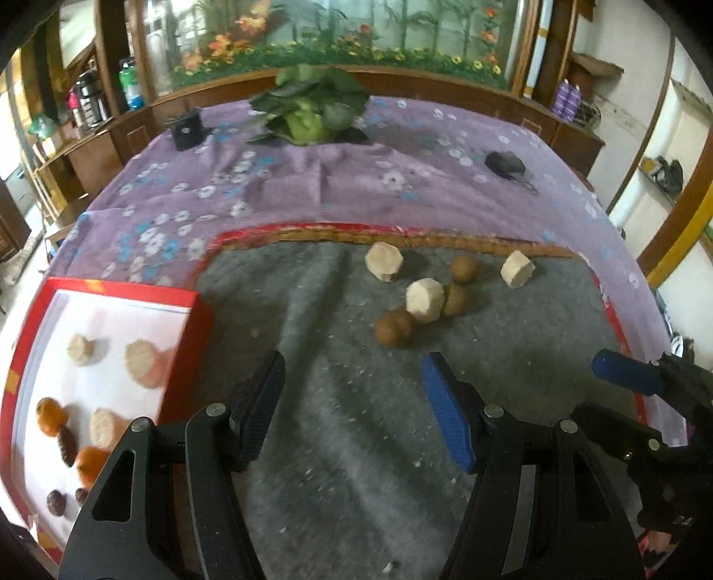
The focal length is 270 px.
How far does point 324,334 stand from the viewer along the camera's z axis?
0.568 ft

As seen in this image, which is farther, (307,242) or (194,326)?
(307,242)

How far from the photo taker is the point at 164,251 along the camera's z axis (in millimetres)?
217

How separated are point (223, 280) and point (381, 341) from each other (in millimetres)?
124

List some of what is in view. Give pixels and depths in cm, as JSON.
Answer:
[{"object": "red-rimmed white tray", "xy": [196, 321], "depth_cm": 14.9}, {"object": "grey felt mat", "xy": [338, 401], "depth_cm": 14.9}]

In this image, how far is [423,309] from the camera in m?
0.170

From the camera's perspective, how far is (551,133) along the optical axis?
0.930 m

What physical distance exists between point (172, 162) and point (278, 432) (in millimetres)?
422

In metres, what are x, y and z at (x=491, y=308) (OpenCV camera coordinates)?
(0.105, 0.013, 0.190)

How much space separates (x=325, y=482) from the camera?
120 mm

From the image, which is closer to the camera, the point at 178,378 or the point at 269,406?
the point at 269,406

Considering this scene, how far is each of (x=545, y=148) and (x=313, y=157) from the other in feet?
1.593

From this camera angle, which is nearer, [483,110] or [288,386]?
[288,386]

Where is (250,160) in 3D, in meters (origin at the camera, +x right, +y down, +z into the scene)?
(-0.135, -0.171, 0.314)

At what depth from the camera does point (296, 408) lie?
0.145 metres

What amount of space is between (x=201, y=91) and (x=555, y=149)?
1.716 meters

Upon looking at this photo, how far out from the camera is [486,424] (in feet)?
0.223

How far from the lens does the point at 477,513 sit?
0.128 feet
